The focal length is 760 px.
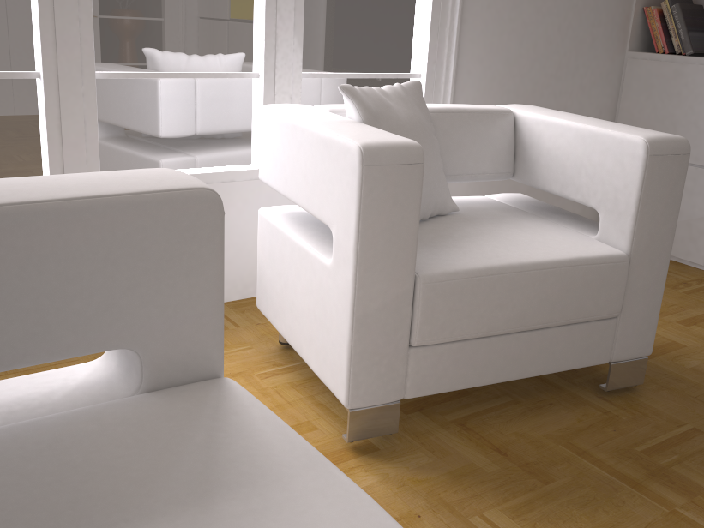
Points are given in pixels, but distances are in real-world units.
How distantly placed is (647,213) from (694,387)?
0.70 meters

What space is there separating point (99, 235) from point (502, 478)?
1.29 m

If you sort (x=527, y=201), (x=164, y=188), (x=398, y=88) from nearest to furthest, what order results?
(x=164, y=188), (x=398, y=88), (x=527, y=201)

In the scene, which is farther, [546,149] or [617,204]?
[546,149]

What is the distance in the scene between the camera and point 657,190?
88.2 inches

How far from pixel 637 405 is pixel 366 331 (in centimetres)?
102

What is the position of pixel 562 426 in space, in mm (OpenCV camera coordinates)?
(625, 482, 2261)

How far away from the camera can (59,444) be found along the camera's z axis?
3.57 ft

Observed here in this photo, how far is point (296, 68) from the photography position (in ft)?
9.64

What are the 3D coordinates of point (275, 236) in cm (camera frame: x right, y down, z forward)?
(-24, -9, 241)

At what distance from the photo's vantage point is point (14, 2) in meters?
2.35

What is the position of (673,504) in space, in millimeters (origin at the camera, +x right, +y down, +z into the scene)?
(808, 605, 1921)

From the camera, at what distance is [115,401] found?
123 cm

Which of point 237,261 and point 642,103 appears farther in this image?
point 642,103

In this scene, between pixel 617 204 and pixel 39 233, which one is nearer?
pixel 39 233

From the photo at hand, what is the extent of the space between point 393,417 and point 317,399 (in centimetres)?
32

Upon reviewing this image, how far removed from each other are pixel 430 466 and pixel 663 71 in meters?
2.74

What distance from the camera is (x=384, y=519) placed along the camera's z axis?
0.97 metres

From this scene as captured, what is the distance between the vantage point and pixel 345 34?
3070 millimetres

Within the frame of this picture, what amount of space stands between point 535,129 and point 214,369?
1683mm

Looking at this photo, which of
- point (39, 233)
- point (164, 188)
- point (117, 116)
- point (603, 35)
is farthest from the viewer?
point (603, 35)

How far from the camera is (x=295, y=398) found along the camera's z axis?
7.65 feet

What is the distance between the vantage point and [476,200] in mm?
2816
